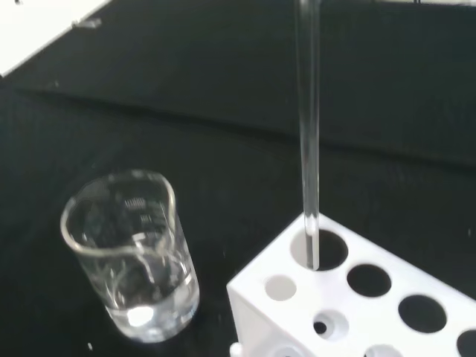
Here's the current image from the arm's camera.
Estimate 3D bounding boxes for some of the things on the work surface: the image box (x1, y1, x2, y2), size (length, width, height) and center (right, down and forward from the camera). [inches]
- clear glass beaker: [60, 170, 199, 343], [2.6, 2.5, 3.9], [-2.6, 2.2, 11.9] in

